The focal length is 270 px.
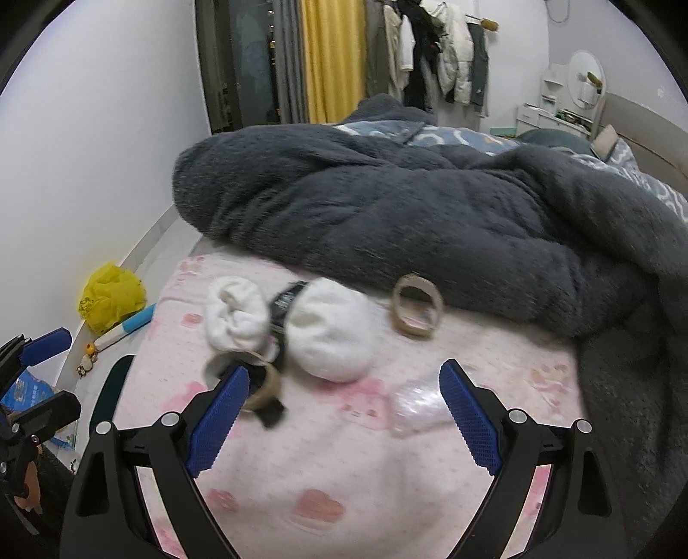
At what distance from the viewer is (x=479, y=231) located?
0.220m

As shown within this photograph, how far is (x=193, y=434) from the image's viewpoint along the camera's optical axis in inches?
2.48

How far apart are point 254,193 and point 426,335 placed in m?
0.238

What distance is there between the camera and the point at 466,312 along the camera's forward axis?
9.66 inches

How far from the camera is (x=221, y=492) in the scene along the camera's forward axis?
121 mm

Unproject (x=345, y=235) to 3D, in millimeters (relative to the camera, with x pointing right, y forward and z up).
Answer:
(3, 260, 54)

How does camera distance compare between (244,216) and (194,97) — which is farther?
(194,97)

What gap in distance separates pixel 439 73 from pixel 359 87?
0.600 meters

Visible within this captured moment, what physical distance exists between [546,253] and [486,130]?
2265mm

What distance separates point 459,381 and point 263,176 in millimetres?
275

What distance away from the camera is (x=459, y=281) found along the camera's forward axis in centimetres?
22.2

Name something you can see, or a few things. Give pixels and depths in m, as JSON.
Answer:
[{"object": "pink sheet", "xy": [344, 495], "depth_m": 0.126}]

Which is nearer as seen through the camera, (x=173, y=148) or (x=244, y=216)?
(x=244, y=216)

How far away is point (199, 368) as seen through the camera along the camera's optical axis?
0.197m

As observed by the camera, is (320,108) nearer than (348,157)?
No

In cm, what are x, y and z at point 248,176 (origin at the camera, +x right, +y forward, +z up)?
(-10.6, 26.4, 12.7)

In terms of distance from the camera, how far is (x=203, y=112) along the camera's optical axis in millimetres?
1630

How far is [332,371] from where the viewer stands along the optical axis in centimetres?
17.1
